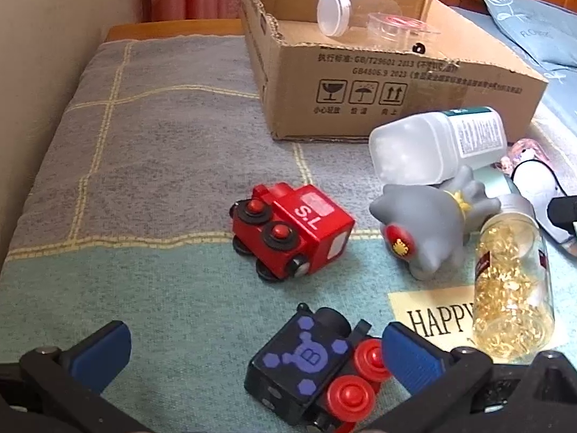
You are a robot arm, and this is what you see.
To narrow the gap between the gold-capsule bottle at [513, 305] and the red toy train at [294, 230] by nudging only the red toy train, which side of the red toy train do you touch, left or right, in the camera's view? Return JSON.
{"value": "left"}
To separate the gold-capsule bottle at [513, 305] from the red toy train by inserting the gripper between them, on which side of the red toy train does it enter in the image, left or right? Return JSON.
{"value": "right"}
